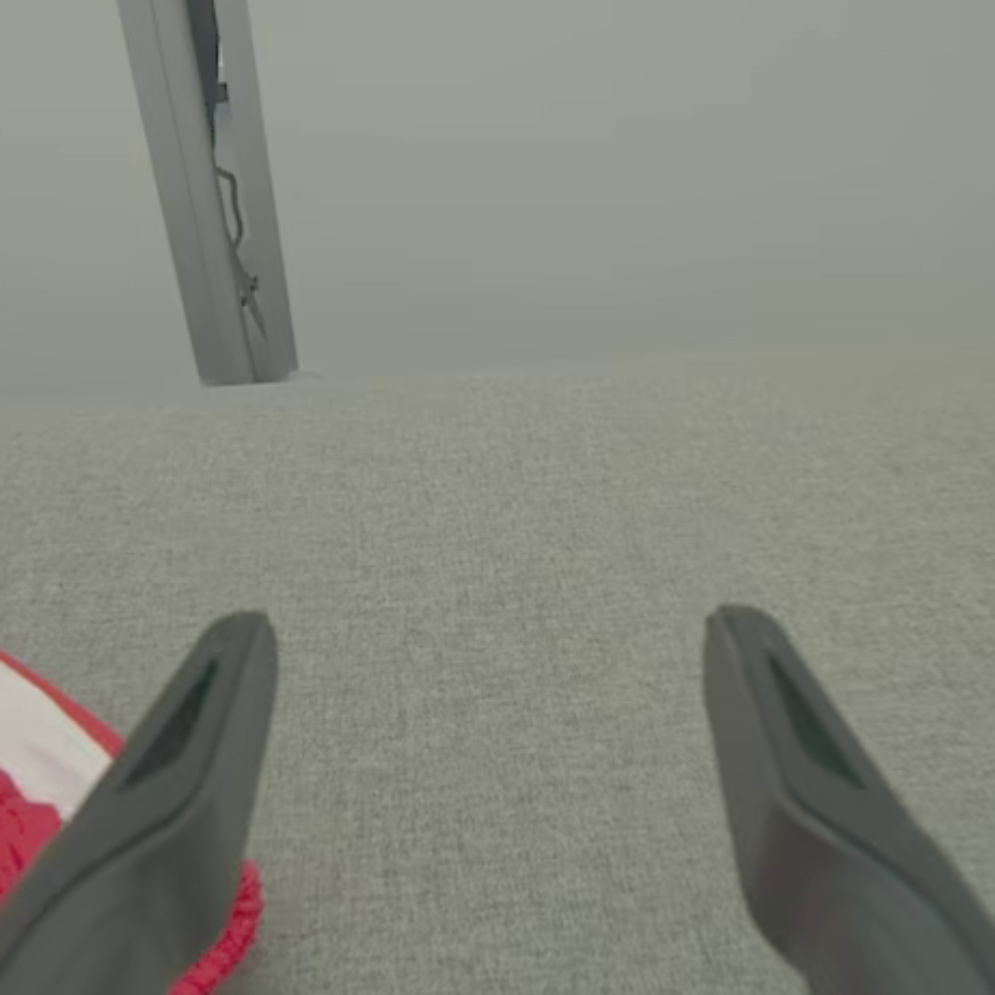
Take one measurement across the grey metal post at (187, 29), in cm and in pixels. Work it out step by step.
Real size: about 7.0 cm
Opposite edges: (126, 40), (249, 19)
Size in pixels = sqrt((249 - 126)^2 + (40 - 19)^2) = 125 px
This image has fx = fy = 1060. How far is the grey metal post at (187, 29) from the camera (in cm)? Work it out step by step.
Distance = focal length * real size / size in pixels = 1060 * 7.0 / 125 = 59.4 cm
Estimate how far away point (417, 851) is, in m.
0.202
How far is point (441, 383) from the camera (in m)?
0.407
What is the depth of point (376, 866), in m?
0.198
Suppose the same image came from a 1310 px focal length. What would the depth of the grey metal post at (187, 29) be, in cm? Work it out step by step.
Distance = focal length * real size / size in pixels = 1310 * 7.0 / 125 = 73.4 cm
